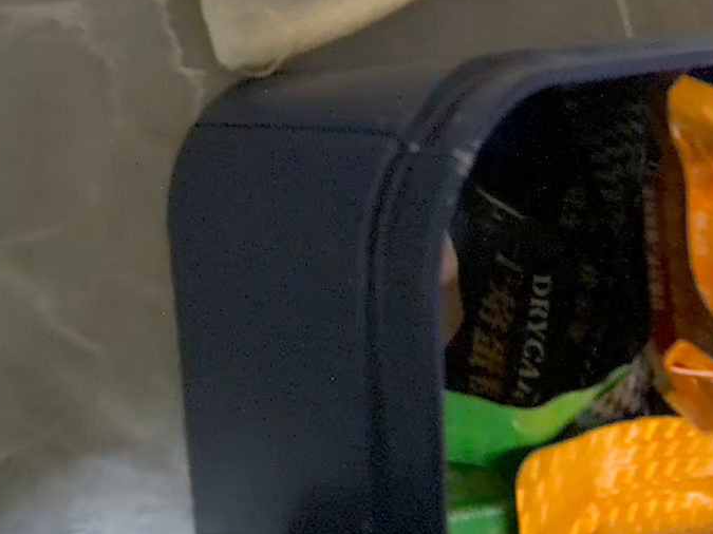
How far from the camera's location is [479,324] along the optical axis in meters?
0.130

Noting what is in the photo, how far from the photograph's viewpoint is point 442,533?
0.075m

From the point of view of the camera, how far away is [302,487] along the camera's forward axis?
90 mm

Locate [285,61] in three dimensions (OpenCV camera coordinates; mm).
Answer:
(-12, -33, 118)

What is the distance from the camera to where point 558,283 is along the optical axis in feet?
0.454

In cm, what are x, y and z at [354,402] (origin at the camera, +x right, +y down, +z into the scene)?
(0.0, 1.3, 7.8)

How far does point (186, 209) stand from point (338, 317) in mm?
41

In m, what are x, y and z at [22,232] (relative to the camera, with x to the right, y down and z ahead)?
(-0.048, -0.005, 0.101)

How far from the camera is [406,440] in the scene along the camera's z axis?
0.074m

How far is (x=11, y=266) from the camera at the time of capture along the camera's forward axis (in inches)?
3.97

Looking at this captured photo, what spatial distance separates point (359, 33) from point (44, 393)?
3.06 inches

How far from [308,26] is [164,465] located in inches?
2.84

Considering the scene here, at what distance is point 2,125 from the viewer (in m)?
0.097

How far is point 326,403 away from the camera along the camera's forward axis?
83mm

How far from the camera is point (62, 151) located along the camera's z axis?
102 millimetres
